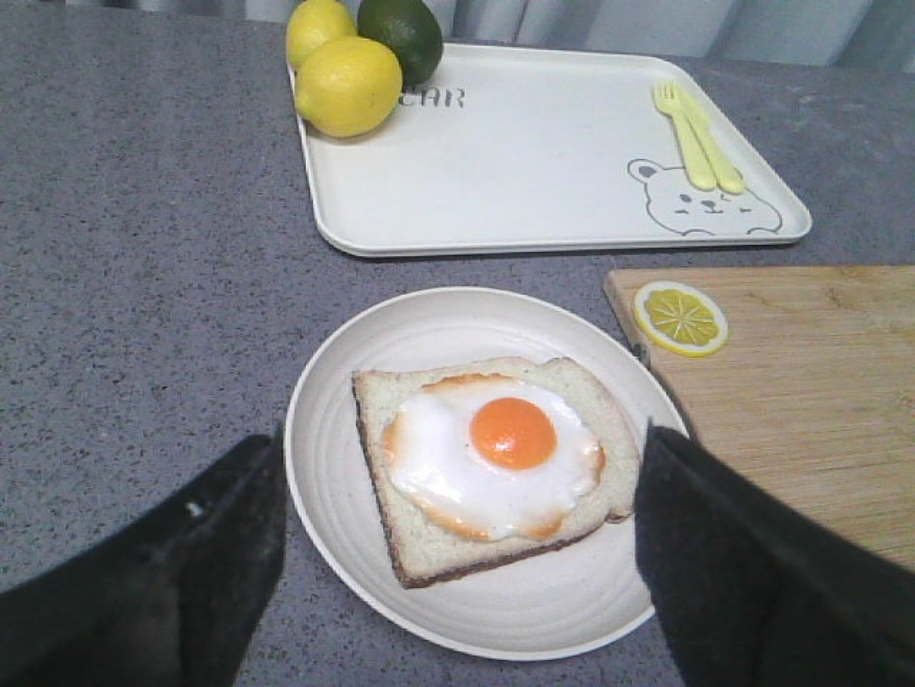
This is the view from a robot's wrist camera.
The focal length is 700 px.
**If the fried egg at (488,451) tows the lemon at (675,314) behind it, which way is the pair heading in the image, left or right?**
left

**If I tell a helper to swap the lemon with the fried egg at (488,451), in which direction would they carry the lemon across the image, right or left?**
left

